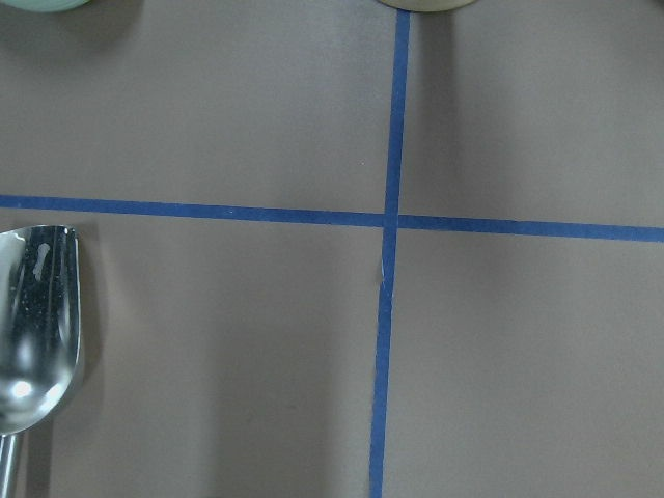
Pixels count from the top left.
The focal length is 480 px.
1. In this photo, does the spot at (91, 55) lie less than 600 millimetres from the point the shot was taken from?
Yes.
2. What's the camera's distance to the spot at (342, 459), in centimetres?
Approx. 34.1 centimetres.
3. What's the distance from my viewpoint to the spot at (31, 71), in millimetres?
Approx. 380 millimetres.
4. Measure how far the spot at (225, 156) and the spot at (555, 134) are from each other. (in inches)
Approx. 9.5 inches.
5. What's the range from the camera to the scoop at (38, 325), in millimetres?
Approx. 350 millimetres.
